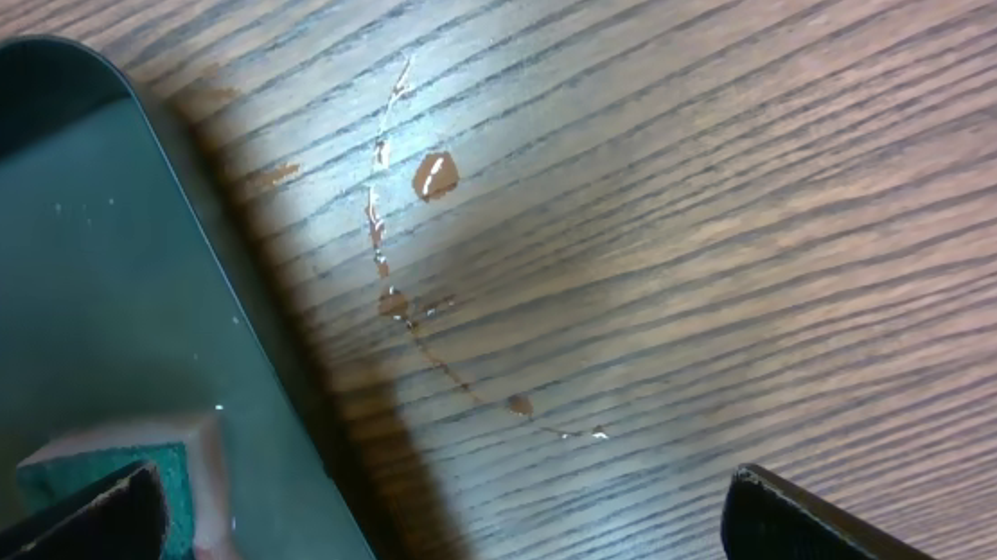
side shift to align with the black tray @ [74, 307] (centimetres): left 12.0
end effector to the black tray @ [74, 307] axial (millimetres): 94
